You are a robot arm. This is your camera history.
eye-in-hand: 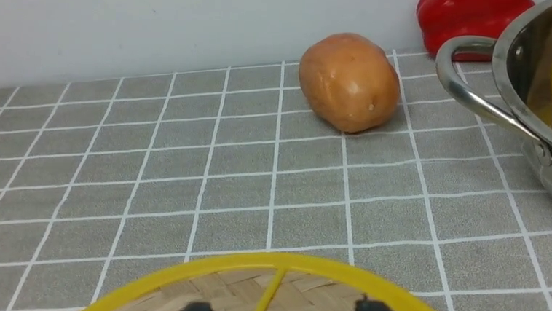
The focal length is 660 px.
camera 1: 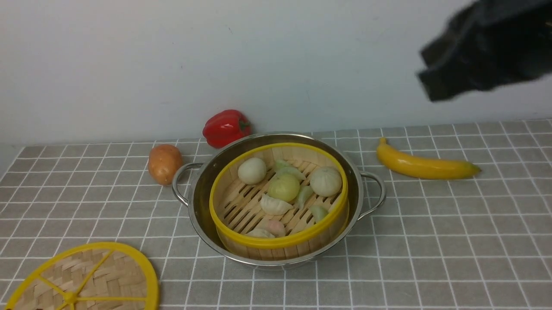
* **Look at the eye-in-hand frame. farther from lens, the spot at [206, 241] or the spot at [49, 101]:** the spot at [49, 101]
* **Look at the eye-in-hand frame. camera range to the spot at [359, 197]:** 394 mm
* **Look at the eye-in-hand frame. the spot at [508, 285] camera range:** 320 mm
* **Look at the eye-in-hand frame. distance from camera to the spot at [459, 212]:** 369 mm
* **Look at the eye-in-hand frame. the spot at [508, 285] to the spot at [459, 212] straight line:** 60 mm
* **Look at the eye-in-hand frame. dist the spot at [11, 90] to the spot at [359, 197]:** 362 mm
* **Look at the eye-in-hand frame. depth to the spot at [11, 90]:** 596 mm
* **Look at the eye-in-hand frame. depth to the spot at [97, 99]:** 557 mm
